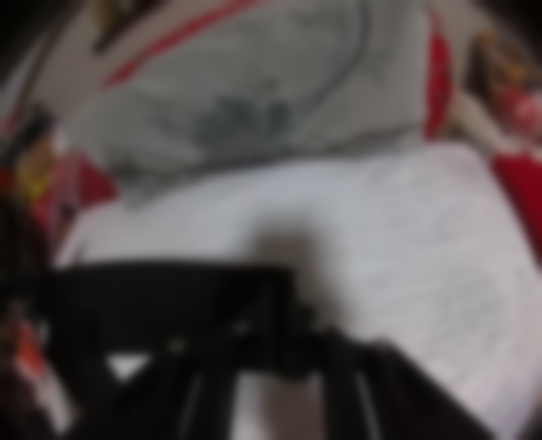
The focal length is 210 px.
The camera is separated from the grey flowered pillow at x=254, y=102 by 22 cm.
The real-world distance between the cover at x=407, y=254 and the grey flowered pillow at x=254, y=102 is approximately 25 cm.
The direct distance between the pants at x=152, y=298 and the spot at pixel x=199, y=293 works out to 6 cm.
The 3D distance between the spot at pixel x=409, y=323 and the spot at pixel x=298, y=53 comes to 30 cm.
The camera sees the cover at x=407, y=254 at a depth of 18 cm.
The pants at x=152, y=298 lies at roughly 20 cm from the camera.
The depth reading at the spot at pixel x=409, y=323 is 15 cm.
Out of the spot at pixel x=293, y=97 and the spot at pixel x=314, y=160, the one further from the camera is the spot at pixel x=314, y=160.
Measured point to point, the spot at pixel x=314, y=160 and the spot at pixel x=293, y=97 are 11 cm apart.
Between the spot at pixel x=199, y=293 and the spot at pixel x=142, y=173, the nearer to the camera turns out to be the spot at pixel x=199, y=293.
